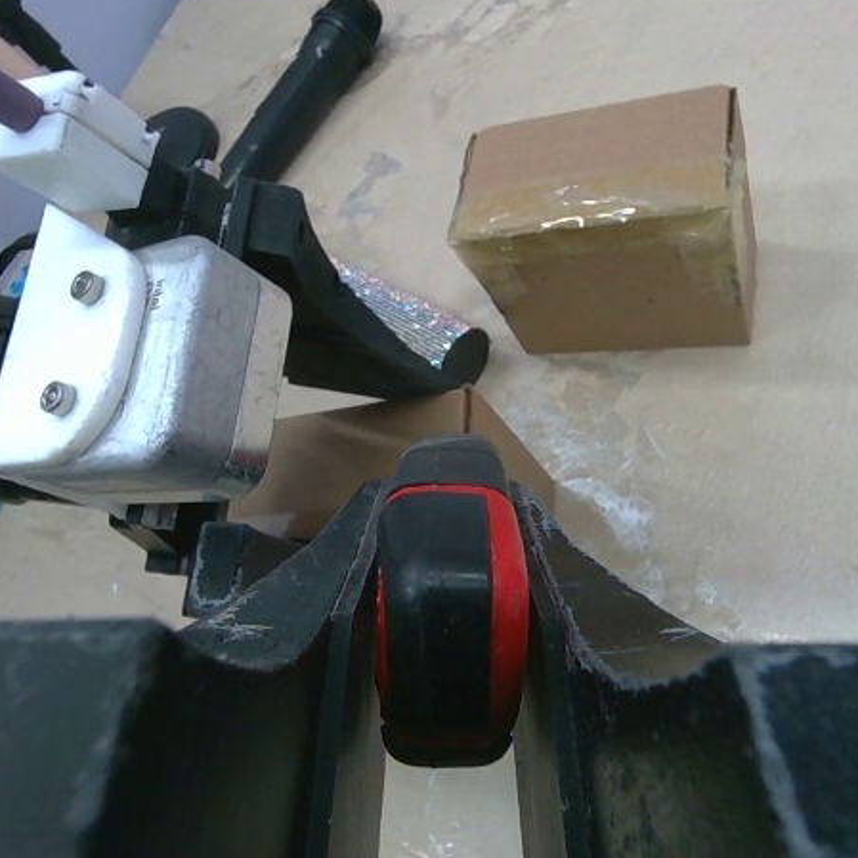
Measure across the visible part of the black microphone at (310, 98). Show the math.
True size ≈ 4.1 cm
Edges: (279, 78), (329, 110)
Size in pixels = sqrt((329 - 279)^2 + (110 - 78)^2) = 59 px
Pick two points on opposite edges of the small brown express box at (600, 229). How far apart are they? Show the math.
True size ≈ 11.2 cm
Edges: (588, 110), (614, 349)
Size in pixels = sqrt((614 - 588)^2 + (349 - 110)^2) = 240 px
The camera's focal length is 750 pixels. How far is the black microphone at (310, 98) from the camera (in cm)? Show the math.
Depth = focal length * true size / size in pixels = 750 * 4.1 / 59 = 52.1 cm
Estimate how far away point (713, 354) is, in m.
0.352
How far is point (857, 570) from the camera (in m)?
0.288
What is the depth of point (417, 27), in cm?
57.0
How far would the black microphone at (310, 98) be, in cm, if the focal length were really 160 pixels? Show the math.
Depth = focal length * true size / size in pixels = 160 * 4.1 / 59 = 11.1 cm
